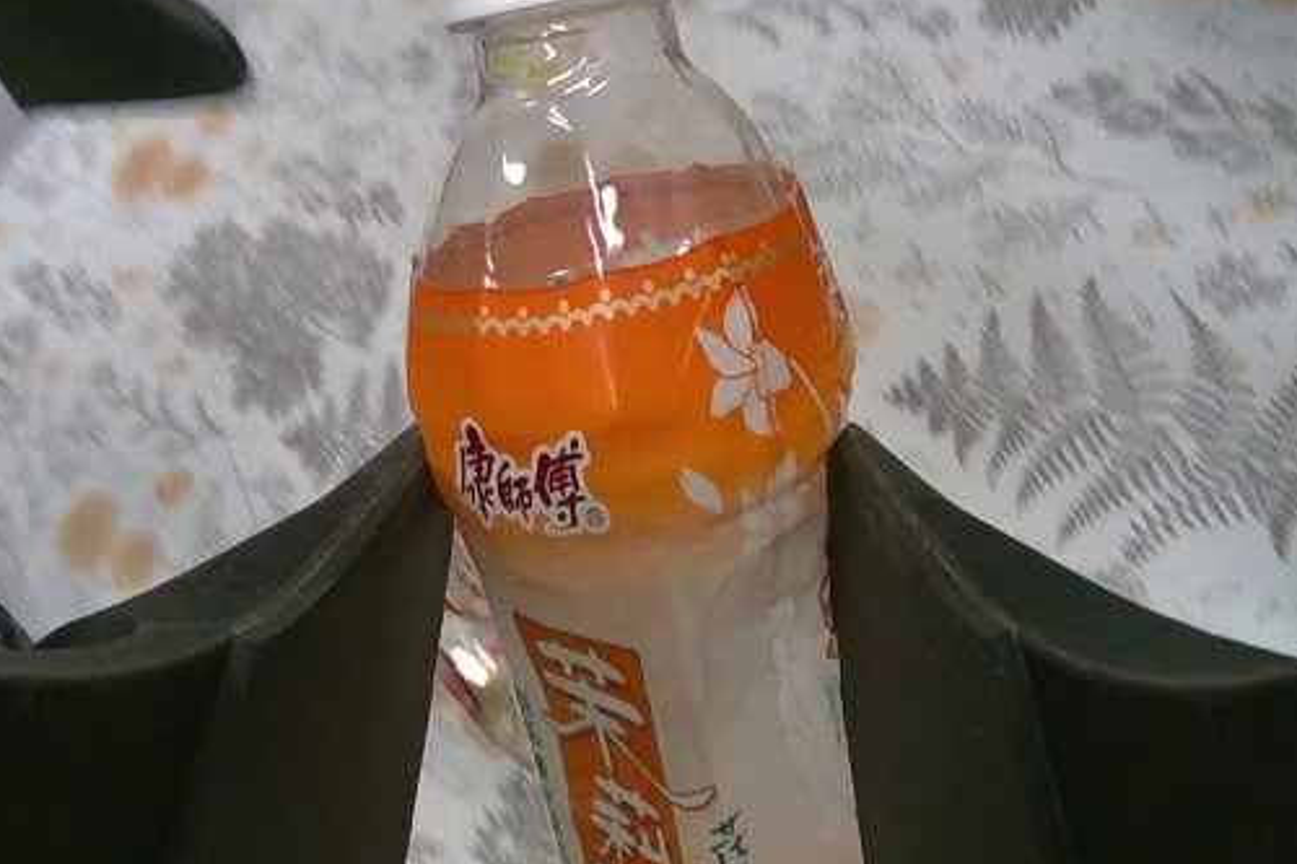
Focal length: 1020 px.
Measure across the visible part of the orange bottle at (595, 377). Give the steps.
Actual size ≈ 5.6 cm
Edge pixels: (411, 383), (849, 371)
Apparent size = √((849 - 411)² + (383 - 371)²) = 438 px
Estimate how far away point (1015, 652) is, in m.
0.07
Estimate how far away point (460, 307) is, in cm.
12.1
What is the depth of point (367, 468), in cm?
12.2
